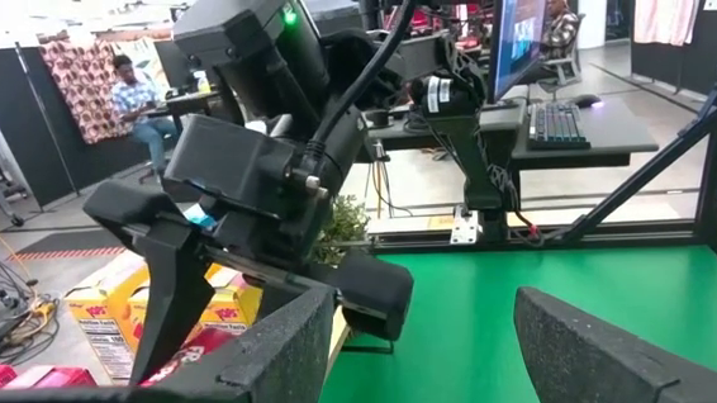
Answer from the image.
For the fingers to point straight at the red box located at (44, 375), how much horizontal and vertical travel is needed? Round it. Use a full sentence.
Answer:
To face the red box located at (44, 375) head-on, the hand should translate 20 centimetres to the left and 10 centimetres down.
Determine the axial distance between the fingertips and the red box located at (44, 375). Round it. Use a full sentence.
Answer:
The remaining forward travel before the fingers are even with the red box located at (44, 375) is 9 centimetres.
